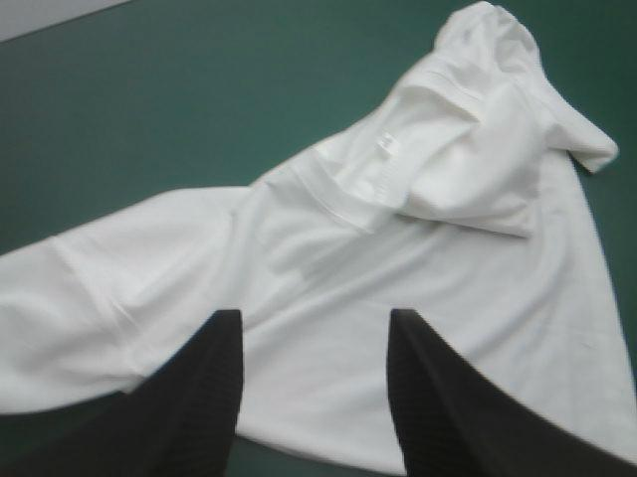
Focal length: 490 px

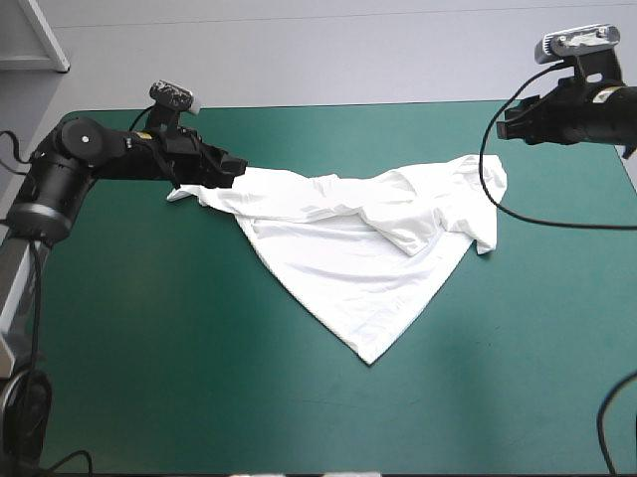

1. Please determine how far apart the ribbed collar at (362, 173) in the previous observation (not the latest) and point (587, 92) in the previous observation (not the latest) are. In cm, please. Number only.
29.6
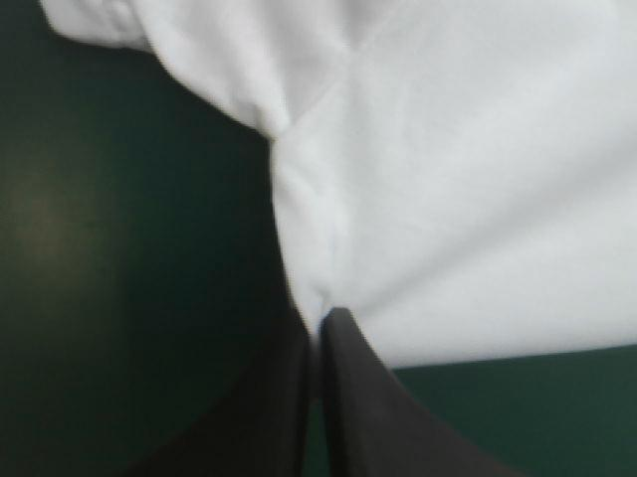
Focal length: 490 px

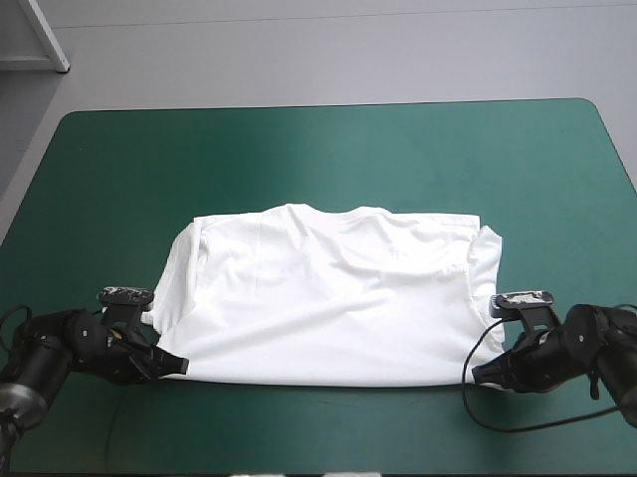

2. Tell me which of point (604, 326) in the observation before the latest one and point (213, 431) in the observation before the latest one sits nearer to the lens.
point (213, 431) in the observation before the latest one
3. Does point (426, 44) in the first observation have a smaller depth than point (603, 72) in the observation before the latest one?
no
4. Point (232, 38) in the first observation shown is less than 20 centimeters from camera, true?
no
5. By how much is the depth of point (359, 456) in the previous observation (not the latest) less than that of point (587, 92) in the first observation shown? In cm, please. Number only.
46.1
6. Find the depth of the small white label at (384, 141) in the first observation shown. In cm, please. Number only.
40.1
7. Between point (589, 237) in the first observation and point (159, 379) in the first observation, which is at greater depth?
point (589, 237) in the first observation
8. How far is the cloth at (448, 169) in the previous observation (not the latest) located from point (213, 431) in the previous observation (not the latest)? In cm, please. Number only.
9.0
